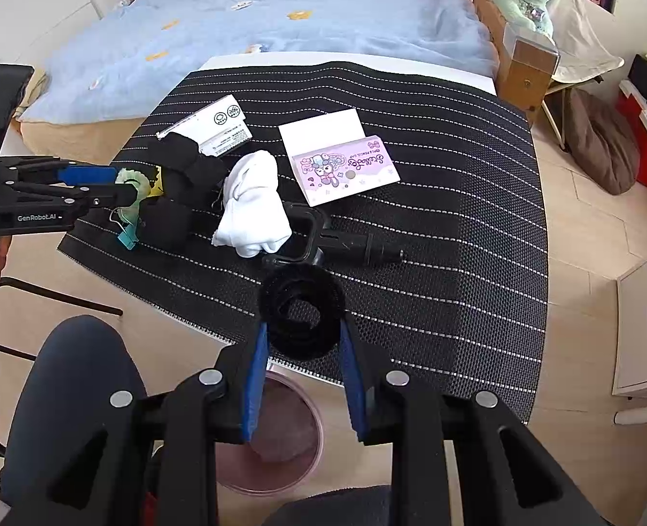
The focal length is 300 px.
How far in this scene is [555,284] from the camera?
62.3 centimetres

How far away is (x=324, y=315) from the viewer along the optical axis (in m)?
0.12

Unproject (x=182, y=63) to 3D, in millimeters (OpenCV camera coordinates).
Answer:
(-288, -416, 469)

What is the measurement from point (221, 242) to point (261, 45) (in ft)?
1.60

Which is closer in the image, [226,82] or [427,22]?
[226,82]

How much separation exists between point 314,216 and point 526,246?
15.2 centimetres

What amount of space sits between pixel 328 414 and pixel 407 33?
2.596 feet

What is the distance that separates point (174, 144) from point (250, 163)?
0.184 feet

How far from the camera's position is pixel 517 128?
226mm

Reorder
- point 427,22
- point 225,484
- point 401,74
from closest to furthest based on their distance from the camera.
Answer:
point 401,74 → point 225,484 → point 427,22

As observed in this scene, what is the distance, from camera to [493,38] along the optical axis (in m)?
0.33

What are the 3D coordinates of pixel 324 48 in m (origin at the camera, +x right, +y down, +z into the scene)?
(0.009, -0.333, 0.380)

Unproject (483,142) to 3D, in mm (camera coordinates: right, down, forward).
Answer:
(138, -100, 214)

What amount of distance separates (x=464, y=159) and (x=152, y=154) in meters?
0.23

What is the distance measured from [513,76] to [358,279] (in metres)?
0.32

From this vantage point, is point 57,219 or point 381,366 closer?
point 381,366

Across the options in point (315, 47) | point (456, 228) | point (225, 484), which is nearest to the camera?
point (456, 228)

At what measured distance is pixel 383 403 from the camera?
0.08 m

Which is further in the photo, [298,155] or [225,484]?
[225,484]

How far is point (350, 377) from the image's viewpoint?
0.09 meters

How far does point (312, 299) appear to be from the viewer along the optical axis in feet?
0.39

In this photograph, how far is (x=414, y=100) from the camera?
24.3cm

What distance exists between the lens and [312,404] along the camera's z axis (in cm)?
39.7
